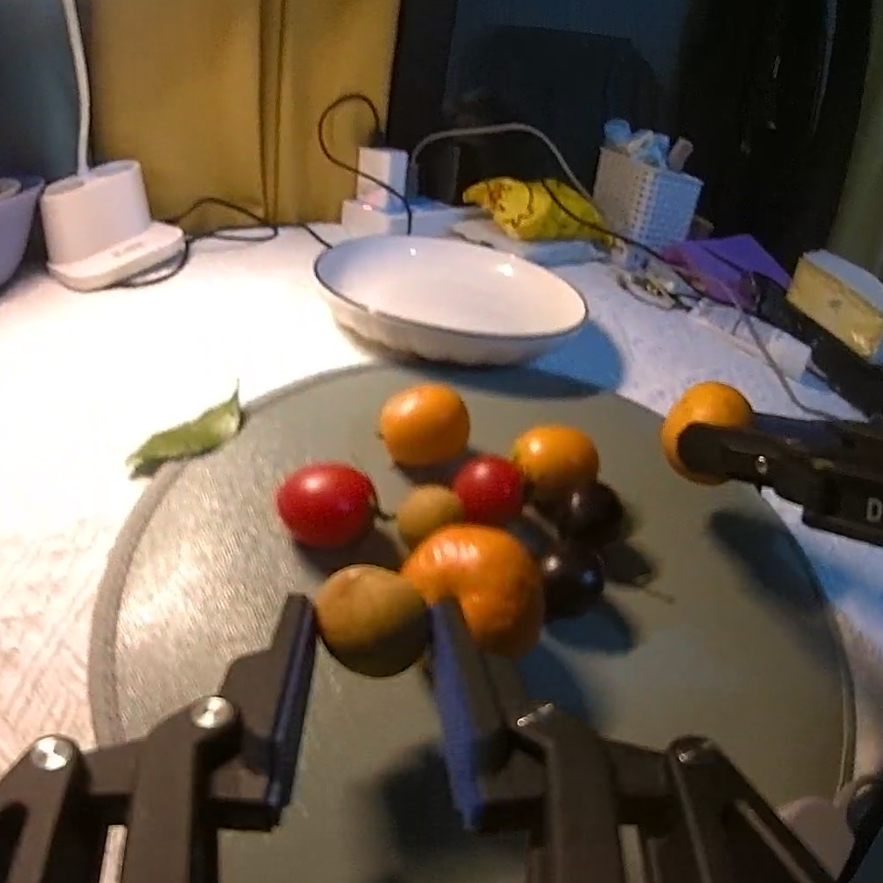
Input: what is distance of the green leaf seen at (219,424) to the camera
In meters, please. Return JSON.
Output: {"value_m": 0.23}
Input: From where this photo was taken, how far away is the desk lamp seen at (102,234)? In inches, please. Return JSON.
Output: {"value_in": 14}
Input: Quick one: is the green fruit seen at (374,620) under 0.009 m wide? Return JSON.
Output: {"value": false}
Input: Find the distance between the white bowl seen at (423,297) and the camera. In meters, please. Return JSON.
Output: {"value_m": 0.35}
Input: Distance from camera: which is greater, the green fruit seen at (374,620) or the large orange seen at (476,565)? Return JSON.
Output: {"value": "large orange"}
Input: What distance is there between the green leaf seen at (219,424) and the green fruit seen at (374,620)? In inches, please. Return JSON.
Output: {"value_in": 6}
